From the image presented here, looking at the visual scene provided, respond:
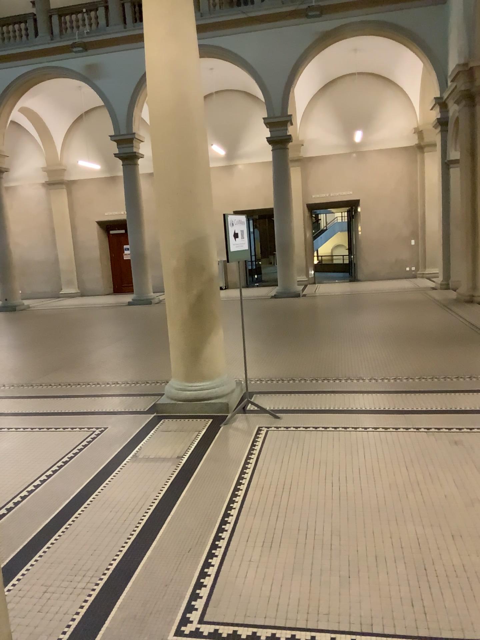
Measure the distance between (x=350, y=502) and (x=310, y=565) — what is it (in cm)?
66

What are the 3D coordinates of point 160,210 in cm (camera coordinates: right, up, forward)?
(-73, 95, 492)

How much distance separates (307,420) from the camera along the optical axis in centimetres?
455

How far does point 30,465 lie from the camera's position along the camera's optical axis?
3977 millimetres

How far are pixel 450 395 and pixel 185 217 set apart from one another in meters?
2.89

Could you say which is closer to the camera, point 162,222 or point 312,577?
point 312,577

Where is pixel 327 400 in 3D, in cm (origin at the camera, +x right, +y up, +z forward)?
(83, -82, 498)

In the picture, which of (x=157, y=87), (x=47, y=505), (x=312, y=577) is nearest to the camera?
(x=312, y=577)

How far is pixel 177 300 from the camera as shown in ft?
16.2

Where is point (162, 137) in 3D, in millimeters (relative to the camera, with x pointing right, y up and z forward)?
(-690, 1584, 4789)

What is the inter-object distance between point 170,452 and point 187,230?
1.99 meters

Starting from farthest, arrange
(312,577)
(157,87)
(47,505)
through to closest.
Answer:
(157,87) > (47,505) > (312,577)

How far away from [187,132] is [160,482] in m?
2.97

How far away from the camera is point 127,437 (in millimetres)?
4414

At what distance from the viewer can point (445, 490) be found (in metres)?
3.19

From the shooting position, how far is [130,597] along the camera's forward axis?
2.41 meters

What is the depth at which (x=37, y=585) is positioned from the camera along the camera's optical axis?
2549 millimetres

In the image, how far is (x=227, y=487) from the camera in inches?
135

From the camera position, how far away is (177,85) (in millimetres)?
4680

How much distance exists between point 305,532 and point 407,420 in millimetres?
1831

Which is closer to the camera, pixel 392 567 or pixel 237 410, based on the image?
pixel 392 567

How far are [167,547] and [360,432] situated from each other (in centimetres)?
196
